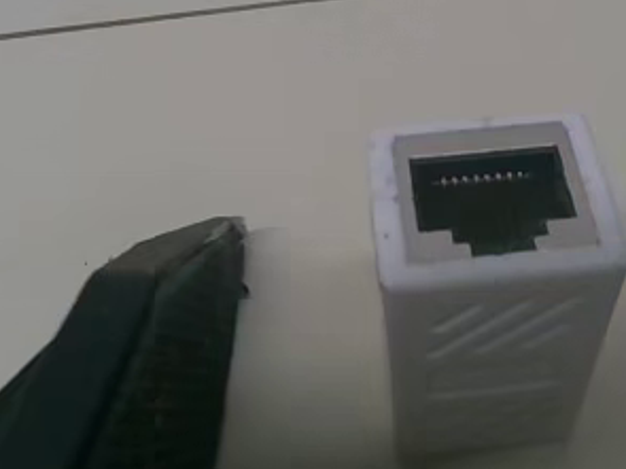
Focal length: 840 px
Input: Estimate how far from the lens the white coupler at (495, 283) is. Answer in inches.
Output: The camera is 2.9 inches from the white coupler at (495, 283).
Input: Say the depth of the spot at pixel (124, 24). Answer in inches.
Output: Approximately 5.6 inches.
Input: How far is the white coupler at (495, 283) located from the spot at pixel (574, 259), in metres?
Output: Looks like 0.007 metres.
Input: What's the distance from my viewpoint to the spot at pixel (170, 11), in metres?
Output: It's 0.142 metres away.
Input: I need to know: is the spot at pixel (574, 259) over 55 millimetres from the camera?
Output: yep
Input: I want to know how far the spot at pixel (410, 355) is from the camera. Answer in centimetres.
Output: Estimated at 8.1 centimetres.
